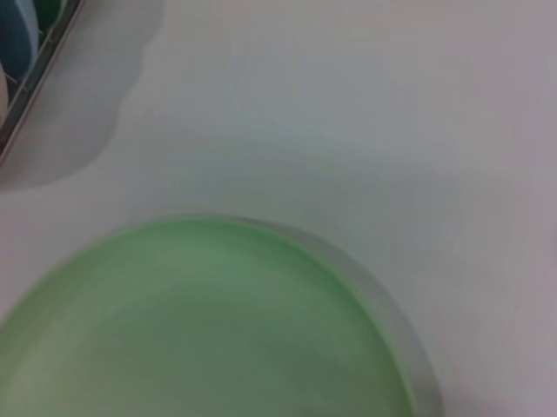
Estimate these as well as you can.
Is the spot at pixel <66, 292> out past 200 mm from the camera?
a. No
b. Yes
b
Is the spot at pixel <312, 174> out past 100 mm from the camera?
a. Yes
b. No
a
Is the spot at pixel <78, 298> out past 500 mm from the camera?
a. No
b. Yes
a
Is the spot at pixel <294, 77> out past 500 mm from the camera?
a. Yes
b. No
b
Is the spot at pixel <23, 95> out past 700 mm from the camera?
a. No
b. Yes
a
